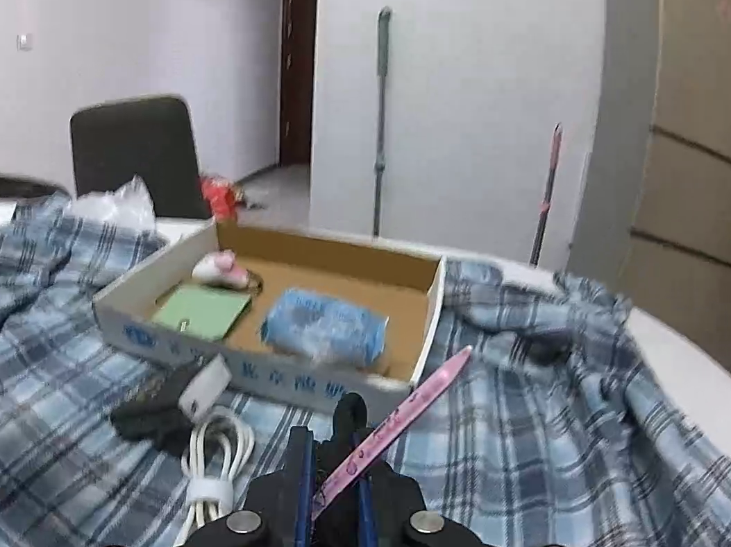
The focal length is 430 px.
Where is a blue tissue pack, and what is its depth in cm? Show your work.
Position in the image: (324, 327)
Edges: (269, 312), (383, 349)
Size in pixels = sqrt((383 - 269)**2 + (349 - 312)**2) = 120 px
Real size ~ 7.6 cm
Distance from the camera = focal length * real size / size in pixels = 430 * 7.6 / 120 = 27.2 cm
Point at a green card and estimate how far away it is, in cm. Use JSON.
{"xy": [203, 313], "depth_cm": 34.0}
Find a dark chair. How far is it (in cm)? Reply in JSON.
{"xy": [137, 154], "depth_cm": 100.8}
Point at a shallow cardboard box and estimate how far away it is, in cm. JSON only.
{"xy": [418, 365], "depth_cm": 24.3}
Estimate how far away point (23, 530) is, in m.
0.17
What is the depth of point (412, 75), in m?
1.18
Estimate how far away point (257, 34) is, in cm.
307.1
